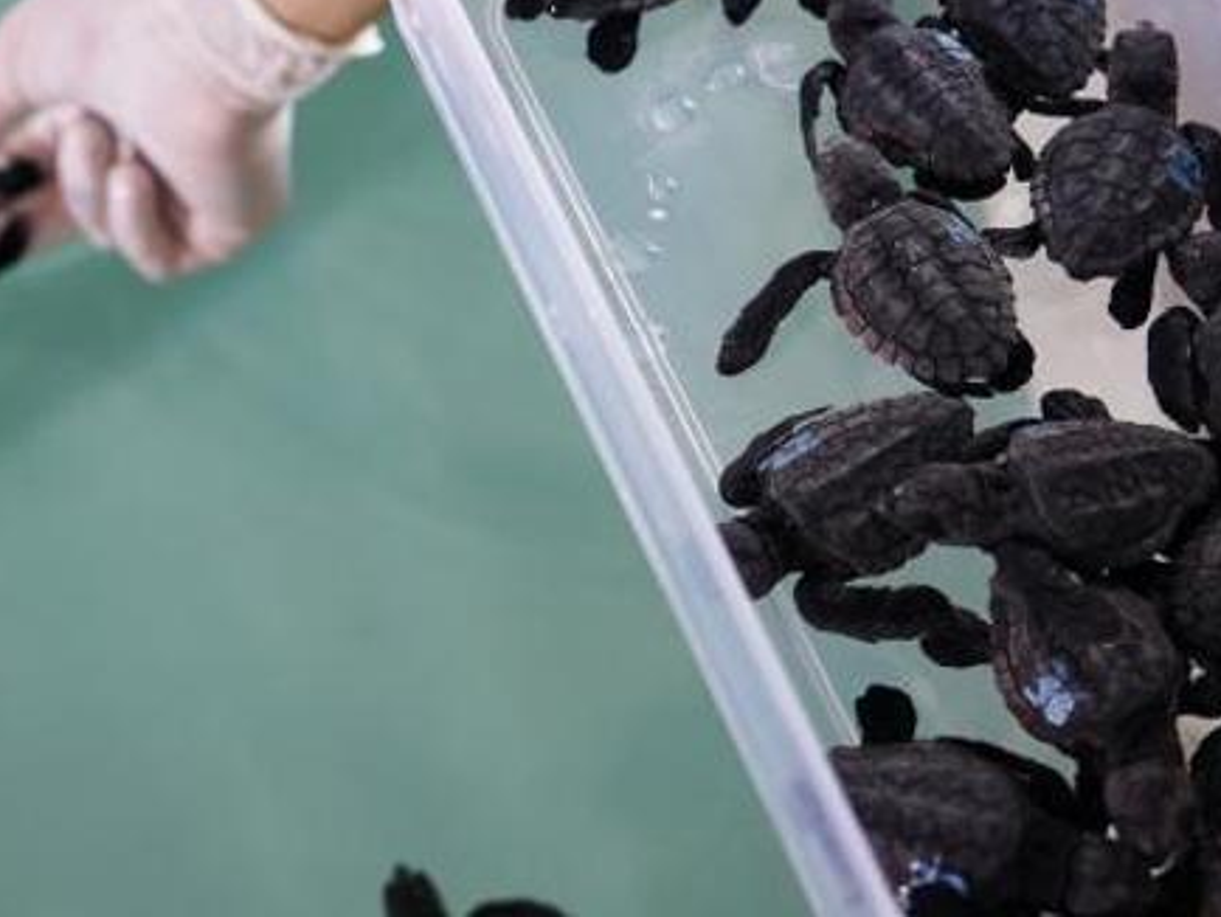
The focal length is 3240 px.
1. What's the range from the camera to the wet turtle near (1064, 488)?
Close to 608 millimeters.
2. How far does the camera sit from the dark turtle near (896, 282)?
Around 640 millimeters.
3. hey which is further back, pixel (246, 57) or pixel (195, 648)
It's pixel (195, 648).
4. Kindly provide the distance between pixel (195, 648) and the dark turtle near (896, 282).
It comes to 386 millimeters.
5. Let me check the distance from pixel (1185, 203) to the wet turtle near (1064, 488).
It comes to 80 millimeters.
6. Estimate the camera's range to pixel (1185, 203).
659 millimeters from the camera.
